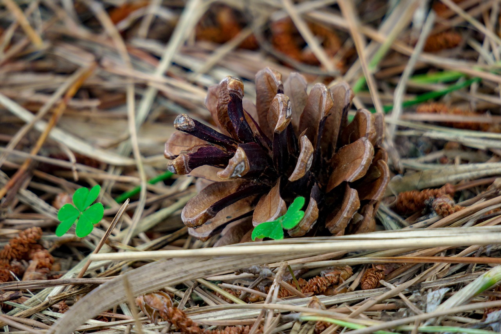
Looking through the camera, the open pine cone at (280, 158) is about 13.8cm away.
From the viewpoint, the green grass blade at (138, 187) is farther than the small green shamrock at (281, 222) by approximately 4.4cm.
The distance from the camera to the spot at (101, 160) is 18.4cm.
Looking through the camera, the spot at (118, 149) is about 19.3cm away.
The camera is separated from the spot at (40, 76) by 21.1cm.
